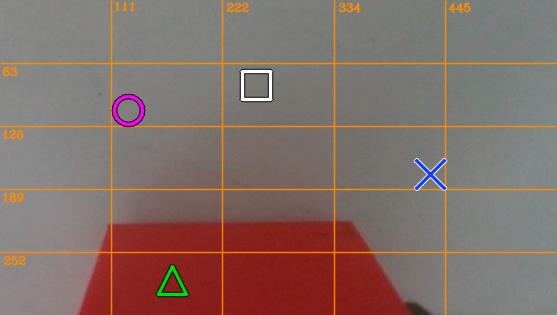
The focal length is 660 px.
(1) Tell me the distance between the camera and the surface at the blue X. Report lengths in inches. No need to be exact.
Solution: 6 inches
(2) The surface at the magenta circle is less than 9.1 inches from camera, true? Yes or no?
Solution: yes
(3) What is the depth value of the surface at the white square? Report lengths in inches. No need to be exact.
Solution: 5 inches
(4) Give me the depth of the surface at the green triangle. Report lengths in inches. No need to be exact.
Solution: 4 inches
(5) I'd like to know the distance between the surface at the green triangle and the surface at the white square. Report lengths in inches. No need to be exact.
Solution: 2 inches
